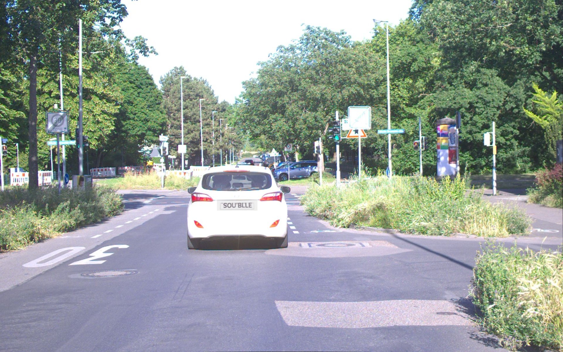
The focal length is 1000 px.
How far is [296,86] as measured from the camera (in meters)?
74.5

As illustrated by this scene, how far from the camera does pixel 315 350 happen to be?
8047 millimetres

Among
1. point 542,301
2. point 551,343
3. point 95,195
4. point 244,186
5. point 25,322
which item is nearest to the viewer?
point 551,343

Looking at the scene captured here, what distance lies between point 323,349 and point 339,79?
66.9 meters

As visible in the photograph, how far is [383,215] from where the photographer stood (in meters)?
22.4

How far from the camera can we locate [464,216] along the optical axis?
20.7 meters

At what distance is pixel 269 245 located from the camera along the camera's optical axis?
737 inches

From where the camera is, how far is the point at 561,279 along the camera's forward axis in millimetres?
9030

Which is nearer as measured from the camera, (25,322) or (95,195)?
(25,322)

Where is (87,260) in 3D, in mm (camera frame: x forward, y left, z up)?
(16408, 3134, -1427)

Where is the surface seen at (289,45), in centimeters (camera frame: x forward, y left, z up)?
(7570, -78, 951)

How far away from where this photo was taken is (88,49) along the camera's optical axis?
36.2m

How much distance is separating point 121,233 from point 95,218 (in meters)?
4.95

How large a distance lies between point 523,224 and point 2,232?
10.1 meters

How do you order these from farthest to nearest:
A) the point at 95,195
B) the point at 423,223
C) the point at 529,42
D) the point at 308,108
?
1. the point at 308,108
2. the point at 529,42
3. the point at 95,195
4. the point at 423,223

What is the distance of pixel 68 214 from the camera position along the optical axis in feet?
81.1

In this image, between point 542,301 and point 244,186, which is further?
point 244,186

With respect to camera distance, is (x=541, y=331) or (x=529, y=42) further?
(x=529, y=42)

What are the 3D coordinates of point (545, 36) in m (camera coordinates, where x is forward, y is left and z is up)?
(44.43, -11.76, 5.97)

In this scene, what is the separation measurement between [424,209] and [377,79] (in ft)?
173

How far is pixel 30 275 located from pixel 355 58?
5999 cm

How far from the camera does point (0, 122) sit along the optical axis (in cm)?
7923

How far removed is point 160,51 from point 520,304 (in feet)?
98.2
